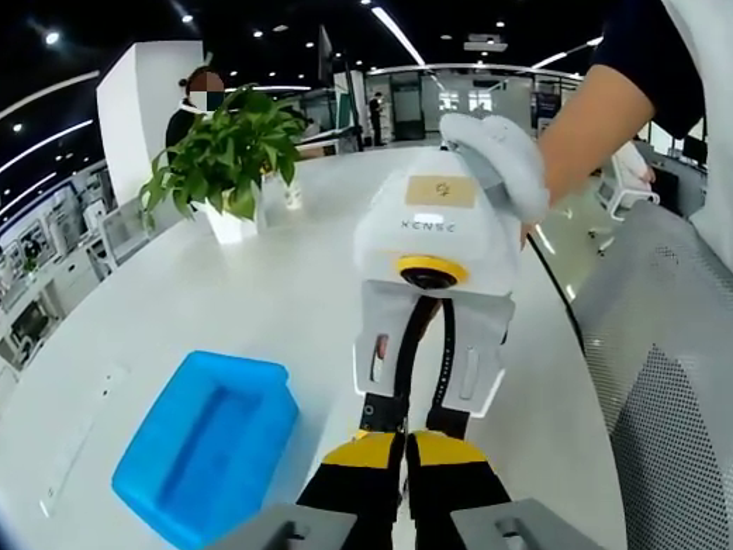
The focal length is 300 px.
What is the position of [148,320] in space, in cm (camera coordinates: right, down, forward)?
(-39.5, 6.9, 42.3)

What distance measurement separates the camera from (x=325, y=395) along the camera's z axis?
0.25 meters

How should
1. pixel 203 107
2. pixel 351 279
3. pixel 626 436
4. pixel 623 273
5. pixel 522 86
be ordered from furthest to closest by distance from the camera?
1. pixel 522 86
2. pixel 203 107
3. pixel 351 279
4. pixel 623 273
5. pixel 626 436

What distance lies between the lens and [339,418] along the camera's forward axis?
8.98 inches

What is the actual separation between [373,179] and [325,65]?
43.45 inches

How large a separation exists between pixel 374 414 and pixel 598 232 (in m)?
2.78

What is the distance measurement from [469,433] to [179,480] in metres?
0.26

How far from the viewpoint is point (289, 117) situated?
1.863ft

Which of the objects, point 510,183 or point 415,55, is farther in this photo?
point 415,55

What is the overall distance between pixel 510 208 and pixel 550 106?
621.3 cm

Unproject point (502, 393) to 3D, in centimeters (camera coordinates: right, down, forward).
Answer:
(11.5, 10.0, 21.8)

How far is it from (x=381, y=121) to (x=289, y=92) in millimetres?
1913

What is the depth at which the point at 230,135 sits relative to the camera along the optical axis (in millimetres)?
466

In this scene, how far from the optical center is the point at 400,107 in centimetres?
513.3

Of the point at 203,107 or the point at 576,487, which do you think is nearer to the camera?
the point at 576,487

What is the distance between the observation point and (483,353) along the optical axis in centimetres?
14.1

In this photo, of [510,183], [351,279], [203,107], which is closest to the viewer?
[510,183]

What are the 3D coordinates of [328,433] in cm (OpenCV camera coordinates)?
(-3.4, 12.8, 21.6)

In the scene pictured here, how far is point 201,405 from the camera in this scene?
0.801 ft

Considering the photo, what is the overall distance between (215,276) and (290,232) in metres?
0.19

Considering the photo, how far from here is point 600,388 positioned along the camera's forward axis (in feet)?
0.67

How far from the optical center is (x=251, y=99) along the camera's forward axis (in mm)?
517

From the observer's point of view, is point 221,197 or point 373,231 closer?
point 373,231
